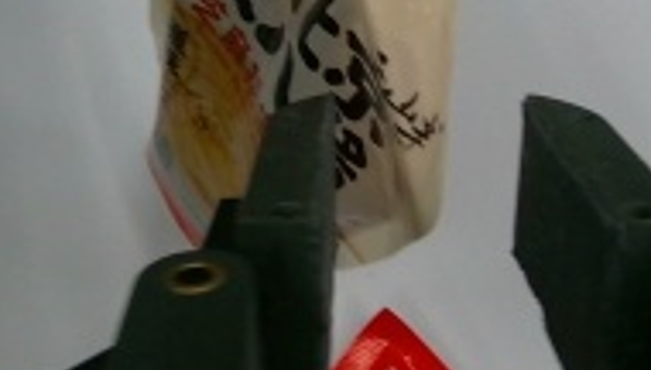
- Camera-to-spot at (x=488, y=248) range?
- 275 mm
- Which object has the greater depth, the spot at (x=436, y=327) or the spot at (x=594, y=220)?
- The spot at (x=436, y=327)
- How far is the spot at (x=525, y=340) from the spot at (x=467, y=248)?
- 38 mm
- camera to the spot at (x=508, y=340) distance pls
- 261 mm
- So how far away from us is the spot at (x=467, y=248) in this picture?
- 274 mm
